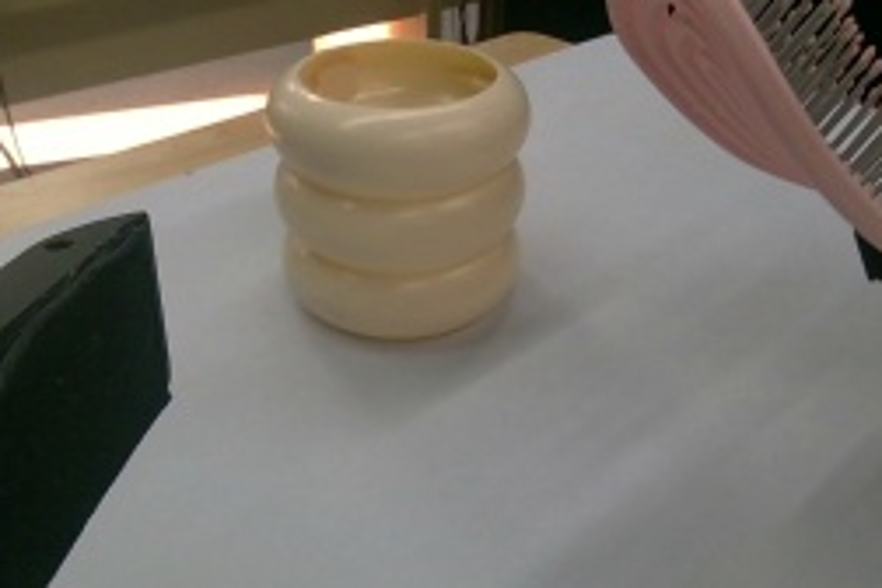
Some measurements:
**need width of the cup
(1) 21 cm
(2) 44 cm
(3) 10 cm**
3

